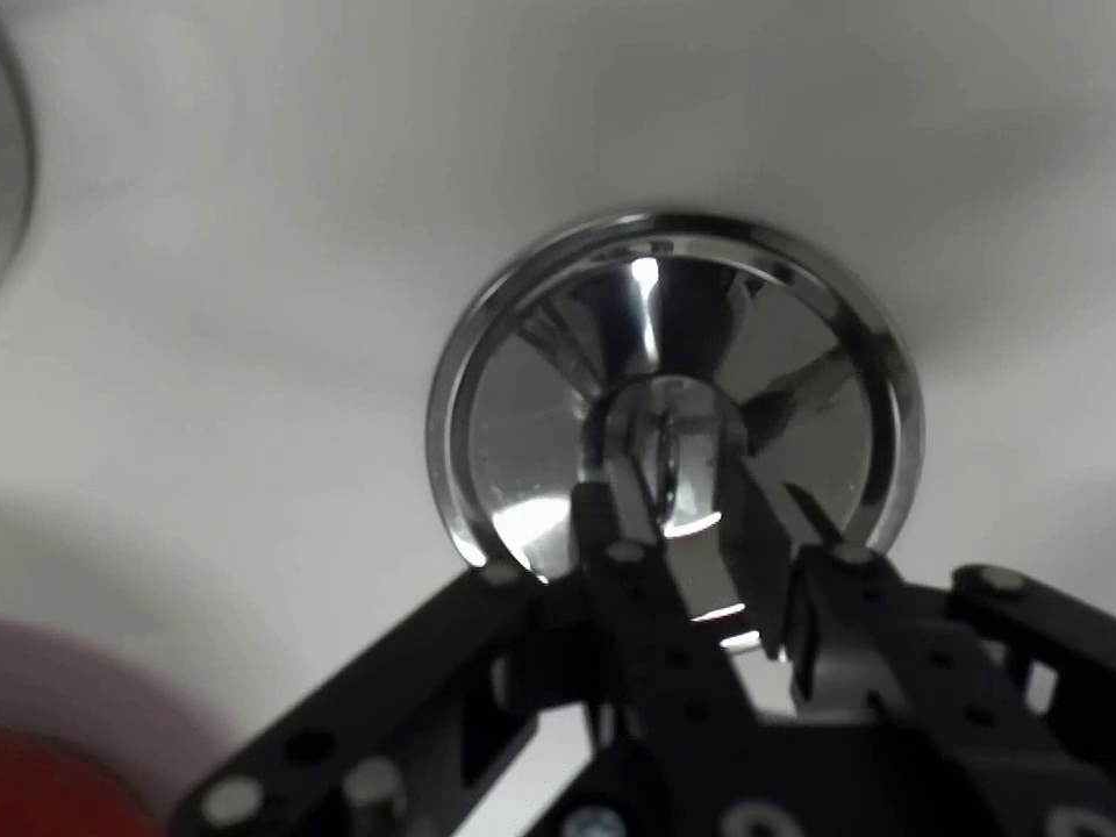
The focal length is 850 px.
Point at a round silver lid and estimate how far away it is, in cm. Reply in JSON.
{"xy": [682, 315], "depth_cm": 16.5}
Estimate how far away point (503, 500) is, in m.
0.183
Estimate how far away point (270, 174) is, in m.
0.171
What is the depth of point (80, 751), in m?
0.229
